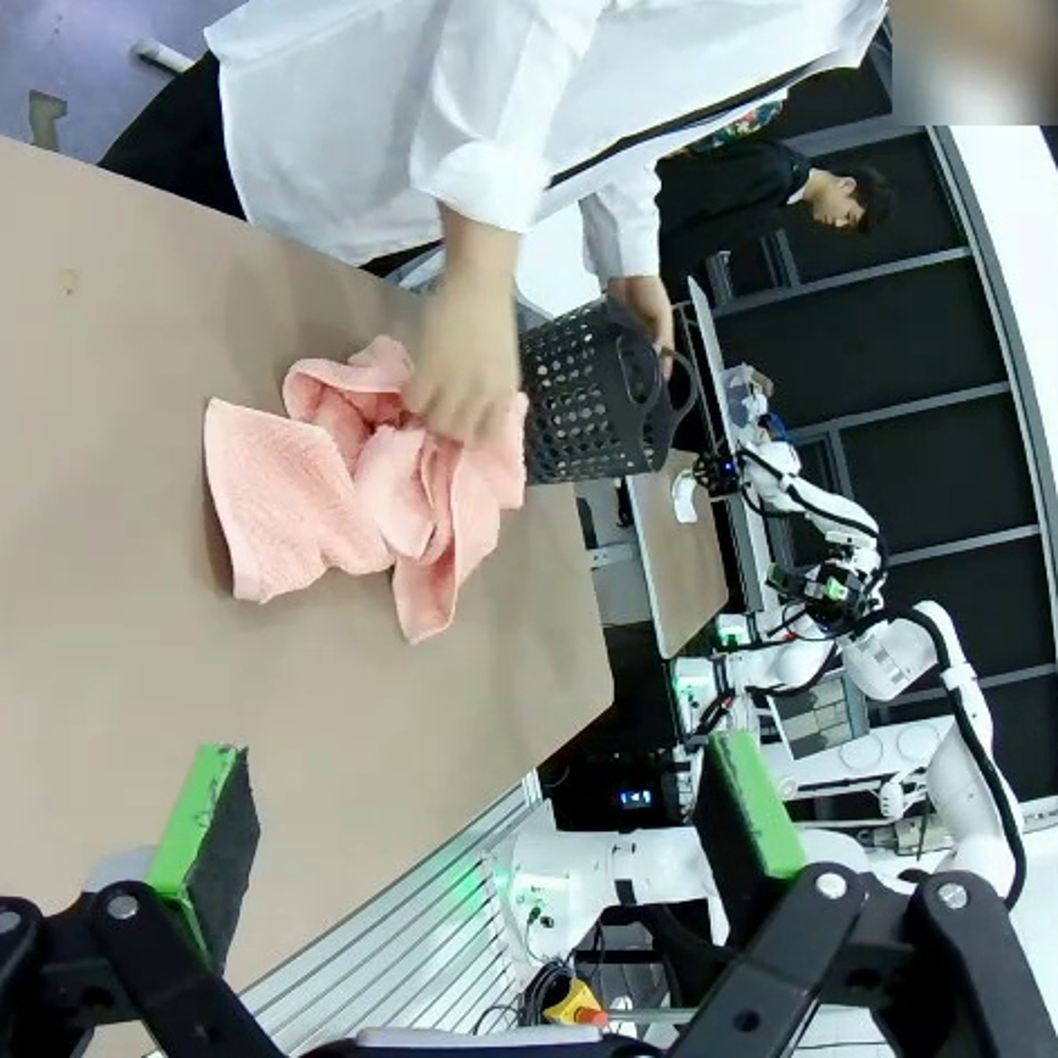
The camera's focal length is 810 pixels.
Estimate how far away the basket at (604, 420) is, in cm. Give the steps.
True size ≈ 21.6 cm
Opposite edges: (605, 301), (613, 475)
Apparent size = √((613 − 605)² + (475 − 301)²) = 174 px
Distance = focal length × true size ÷ apparent size = 810 × 21.6 ÷ 174 = 100.6 cm
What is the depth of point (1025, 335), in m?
3.703
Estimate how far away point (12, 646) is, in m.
0.400
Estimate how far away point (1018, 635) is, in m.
4.015
